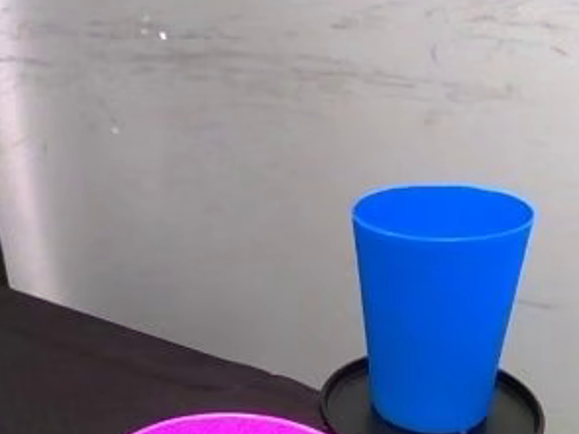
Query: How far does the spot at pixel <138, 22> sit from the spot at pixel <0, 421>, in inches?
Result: 20.9 inches
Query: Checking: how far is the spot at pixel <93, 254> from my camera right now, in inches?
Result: 40.3 inches
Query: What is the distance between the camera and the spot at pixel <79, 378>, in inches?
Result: 20.2 inches
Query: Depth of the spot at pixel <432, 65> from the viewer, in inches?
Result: 28.1 inches
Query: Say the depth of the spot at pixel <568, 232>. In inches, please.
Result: 27.5 inches
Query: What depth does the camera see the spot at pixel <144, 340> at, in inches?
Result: 22.1 inches
